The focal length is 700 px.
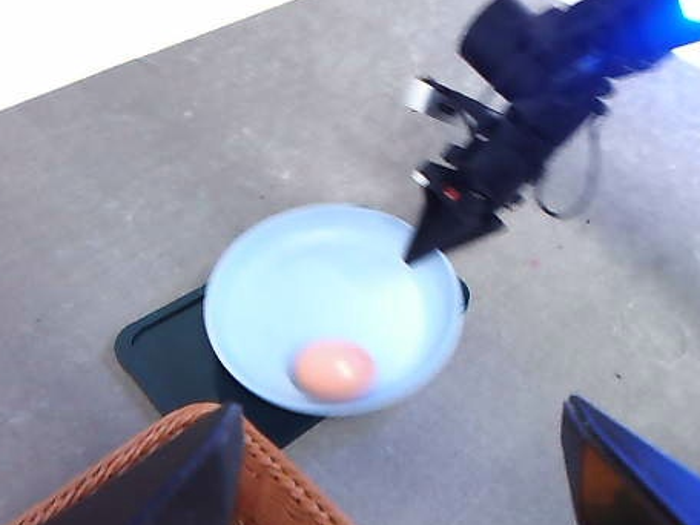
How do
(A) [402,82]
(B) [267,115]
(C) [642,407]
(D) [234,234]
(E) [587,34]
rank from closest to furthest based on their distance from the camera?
(E) [587,34] < (C) [642,407] < (D) [234,234] < (B) [267,115] < (A) [402,82]

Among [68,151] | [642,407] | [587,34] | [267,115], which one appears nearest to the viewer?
[587,34]

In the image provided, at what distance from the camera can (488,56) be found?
1.557ft

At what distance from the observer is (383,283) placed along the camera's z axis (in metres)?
0.64

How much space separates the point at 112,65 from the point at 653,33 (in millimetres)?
668

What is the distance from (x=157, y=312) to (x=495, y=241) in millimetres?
323

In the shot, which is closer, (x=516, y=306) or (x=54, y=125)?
(x=516, y=306)

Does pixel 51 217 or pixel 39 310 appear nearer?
pixel 39 310

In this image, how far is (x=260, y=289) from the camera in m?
0.63

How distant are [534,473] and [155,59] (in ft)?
2.19

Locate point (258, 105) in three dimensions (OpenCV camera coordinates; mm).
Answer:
(-107, -185, 830)

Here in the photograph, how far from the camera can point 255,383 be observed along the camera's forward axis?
21.60 inches

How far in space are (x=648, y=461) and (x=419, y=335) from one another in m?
0.50

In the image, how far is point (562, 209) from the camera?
722 millimetres

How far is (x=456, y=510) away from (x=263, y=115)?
50.2cm

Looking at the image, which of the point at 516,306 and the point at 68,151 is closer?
the point at 516,306

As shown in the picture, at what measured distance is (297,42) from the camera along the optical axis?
0.93 m

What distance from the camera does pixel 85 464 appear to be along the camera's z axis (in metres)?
0.52

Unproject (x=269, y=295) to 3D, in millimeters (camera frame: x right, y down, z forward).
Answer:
(-71, 29, 626)

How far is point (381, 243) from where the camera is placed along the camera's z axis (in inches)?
26.17

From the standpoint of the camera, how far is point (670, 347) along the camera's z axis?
60.1 cm

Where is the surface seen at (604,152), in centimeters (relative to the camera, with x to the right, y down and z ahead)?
(29.7, -12.9, 79.3)

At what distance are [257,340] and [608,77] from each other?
34.2 centimetres
